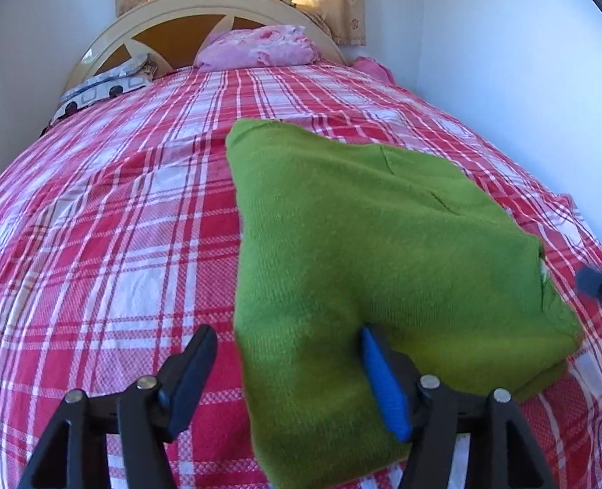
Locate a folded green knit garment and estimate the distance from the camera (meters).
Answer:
(372,269), 0.125 meters

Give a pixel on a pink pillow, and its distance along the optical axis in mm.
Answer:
[258,47], 1075 mm

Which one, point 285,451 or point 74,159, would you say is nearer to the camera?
point 285,451

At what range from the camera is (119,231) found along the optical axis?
0.207m

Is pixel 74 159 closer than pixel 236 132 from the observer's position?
No

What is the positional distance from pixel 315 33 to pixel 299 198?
1.695 meters

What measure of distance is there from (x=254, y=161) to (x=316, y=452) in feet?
0.537

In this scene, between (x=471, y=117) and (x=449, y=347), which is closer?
(x=449, y=347)

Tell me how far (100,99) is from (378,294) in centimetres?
163.5

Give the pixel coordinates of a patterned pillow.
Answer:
(105, 91)

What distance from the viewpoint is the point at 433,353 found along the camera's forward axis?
0.355ft

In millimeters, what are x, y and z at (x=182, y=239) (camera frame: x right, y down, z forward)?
(-95, -5, 200)

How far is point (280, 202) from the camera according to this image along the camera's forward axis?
0.460 ft

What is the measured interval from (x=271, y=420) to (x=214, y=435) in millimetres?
46

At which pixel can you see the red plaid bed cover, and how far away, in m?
(87,242), 0.195 m

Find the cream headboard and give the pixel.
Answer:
[206, 10]

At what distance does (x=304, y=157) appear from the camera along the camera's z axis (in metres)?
0.165

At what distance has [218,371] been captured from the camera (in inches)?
4.98

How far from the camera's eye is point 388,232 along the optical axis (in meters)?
0.140

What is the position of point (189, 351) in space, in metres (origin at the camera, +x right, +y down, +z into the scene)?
(-0.040, 0.038, 0.084)

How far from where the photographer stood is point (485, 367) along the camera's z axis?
0.099 meters

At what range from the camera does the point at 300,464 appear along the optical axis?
7.2 cm
